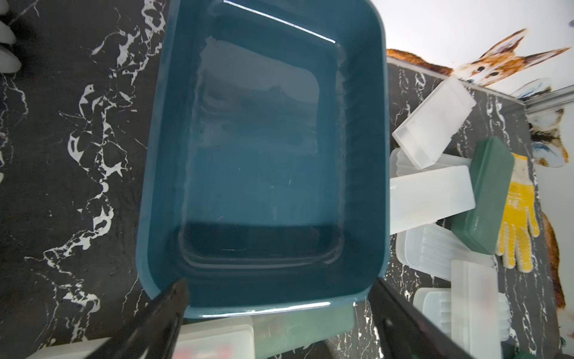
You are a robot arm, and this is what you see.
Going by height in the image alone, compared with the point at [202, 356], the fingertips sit higher.
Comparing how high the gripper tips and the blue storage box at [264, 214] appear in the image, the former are lower.
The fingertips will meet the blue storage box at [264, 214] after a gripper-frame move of 0.02 meters to the left, 0.07 meters down and 0.15 meters forward.
